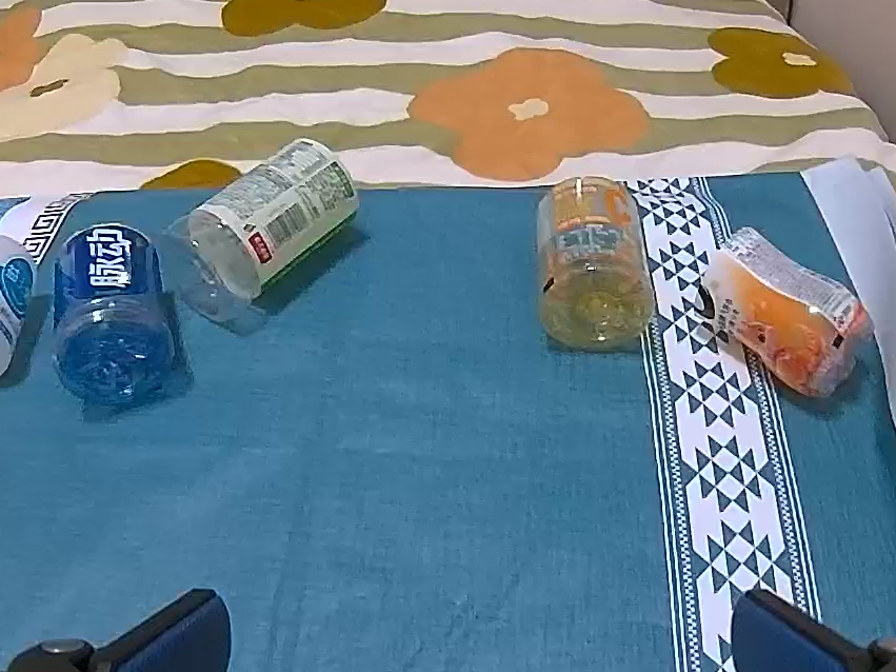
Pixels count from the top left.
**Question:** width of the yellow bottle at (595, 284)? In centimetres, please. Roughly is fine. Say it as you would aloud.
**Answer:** Six centimetres.

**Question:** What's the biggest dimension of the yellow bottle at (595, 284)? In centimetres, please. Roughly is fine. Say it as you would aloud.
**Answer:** Ten centimetres.

